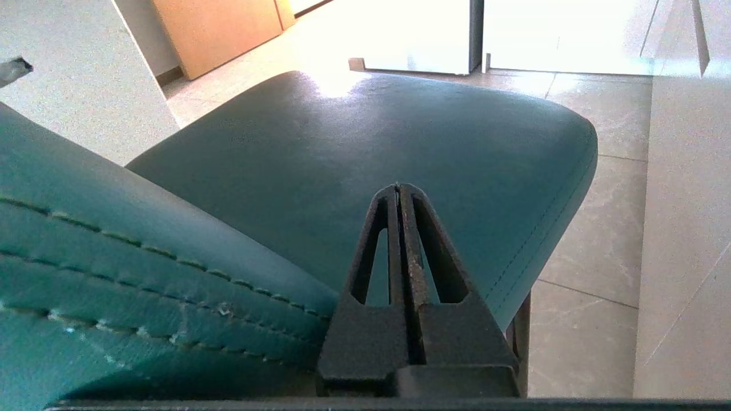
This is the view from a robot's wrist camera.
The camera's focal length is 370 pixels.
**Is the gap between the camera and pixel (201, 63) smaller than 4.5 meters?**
yep

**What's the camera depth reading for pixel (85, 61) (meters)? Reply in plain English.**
That's 0.993 meters.

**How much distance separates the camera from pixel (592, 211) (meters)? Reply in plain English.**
Pixel (592, 211) sits about 1.025 meters away.

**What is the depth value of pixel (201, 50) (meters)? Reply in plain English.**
About 2.201 meters.

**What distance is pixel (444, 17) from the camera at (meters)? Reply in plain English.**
About 1.721 meters from the camera.

